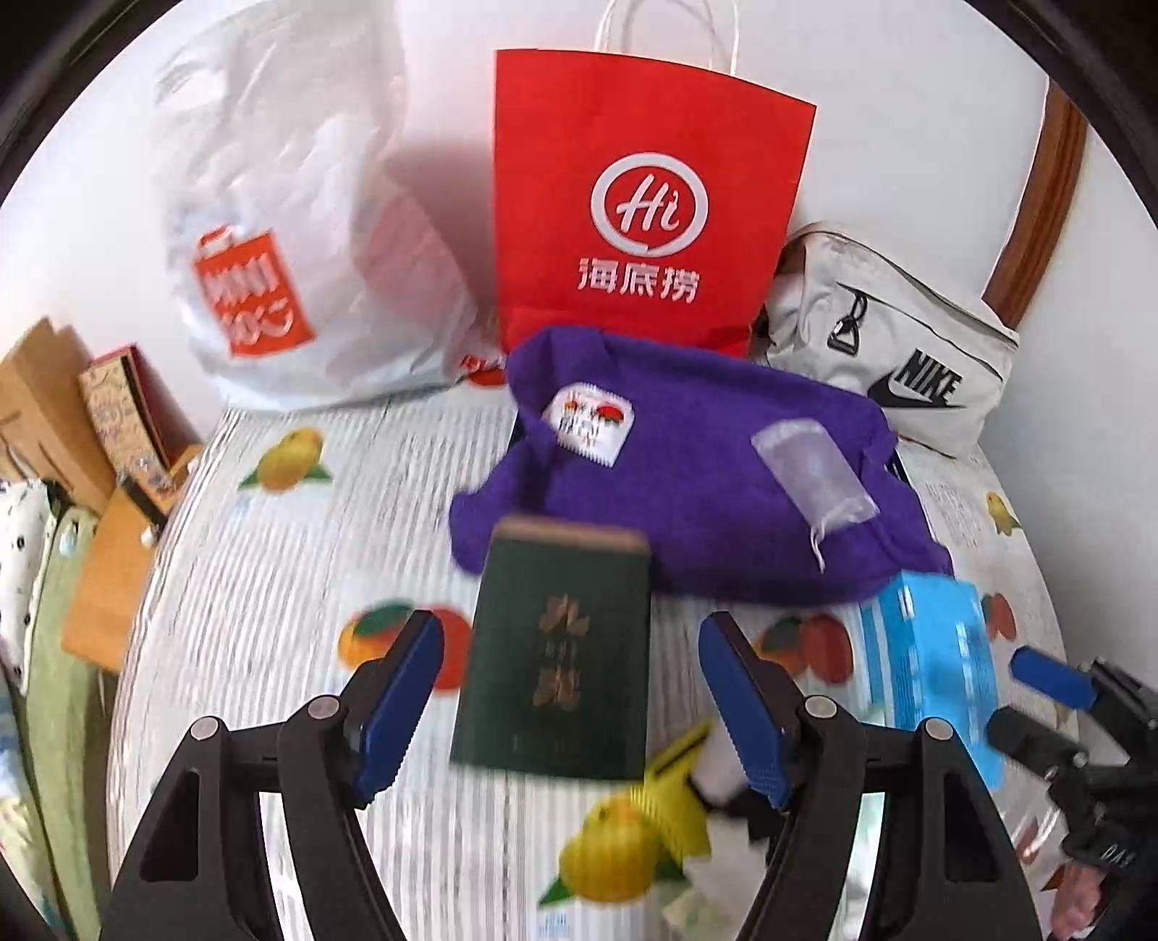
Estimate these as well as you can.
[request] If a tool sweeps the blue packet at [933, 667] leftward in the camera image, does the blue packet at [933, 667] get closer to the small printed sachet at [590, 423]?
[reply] yes
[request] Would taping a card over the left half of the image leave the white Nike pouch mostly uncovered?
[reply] yes
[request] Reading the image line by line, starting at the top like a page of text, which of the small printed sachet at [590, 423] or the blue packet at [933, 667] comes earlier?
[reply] the small printed sachet
